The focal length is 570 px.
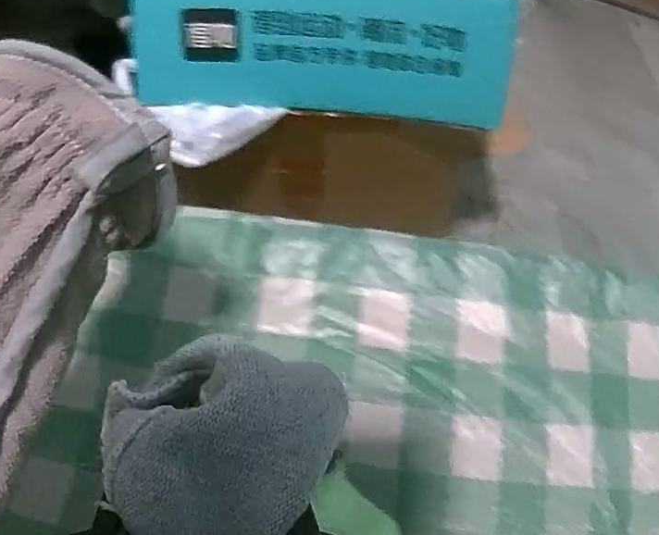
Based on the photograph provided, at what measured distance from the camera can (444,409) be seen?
1.036ft

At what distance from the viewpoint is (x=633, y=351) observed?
0.332 meters

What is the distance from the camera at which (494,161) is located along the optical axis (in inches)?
37.57

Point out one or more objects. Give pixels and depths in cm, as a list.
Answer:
- bunched blue-grey sock (219, 454): 9.3 cm

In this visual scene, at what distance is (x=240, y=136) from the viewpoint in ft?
1.694

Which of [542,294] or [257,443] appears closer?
[257,443]

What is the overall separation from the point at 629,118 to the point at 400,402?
105.8 centimetres

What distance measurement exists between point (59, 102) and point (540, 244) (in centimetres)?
81.4

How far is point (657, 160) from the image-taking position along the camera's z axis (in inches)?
39.75

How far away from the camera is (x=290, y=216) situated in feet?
2.183

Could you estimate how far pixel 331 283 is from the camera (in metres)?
0.346

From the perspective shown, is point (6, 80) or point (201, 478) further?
point (6, 80)

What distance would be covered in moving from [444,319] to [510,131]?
0.383m

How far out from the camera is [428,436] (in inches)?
12.10

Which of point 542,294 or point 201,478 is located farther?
point 542,294

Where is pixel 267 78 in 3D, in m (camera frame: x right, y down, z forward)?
(-0.049, -0.172, 0.497)

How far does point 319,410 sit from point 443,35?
449 millimetres

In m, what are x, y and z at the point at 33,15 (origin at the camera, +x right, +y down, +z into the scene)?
(-0.298, -0.286, 0.515)
